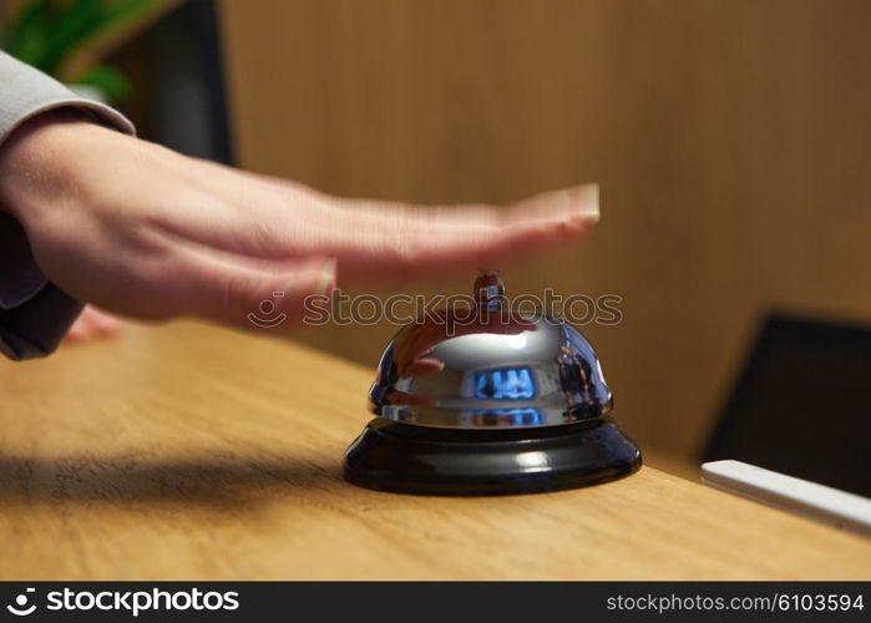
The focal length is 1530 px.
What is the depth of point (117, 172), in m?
0.469
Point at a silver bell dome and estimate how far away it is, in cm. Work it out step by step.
Position in the image: (489, 369)
Edges: (379, 366), (601, 369)
Apparent span = √((601 - 379)² + (369 - 366)²) = 222 px
Real span ≈ 6.6 cm
Depth = focal length × real span / apparent span = 1530 × 6.6 / 222 = 45.5 cm
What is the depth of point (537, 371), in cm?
45.2
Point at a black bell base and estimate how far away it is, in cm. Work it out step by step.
Position in the image: (489, 459)
Edges: (347, 461), (638, 456)
Apparent span = √((638 - 347)² + (461 - 456)²) = 291 px
Real span ≈ 8.6 cm
Depth = focal length × real span / apparent span = 1530 × 8.6 / 291 = 45.2 cm
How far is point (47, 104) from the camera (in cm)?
48.6
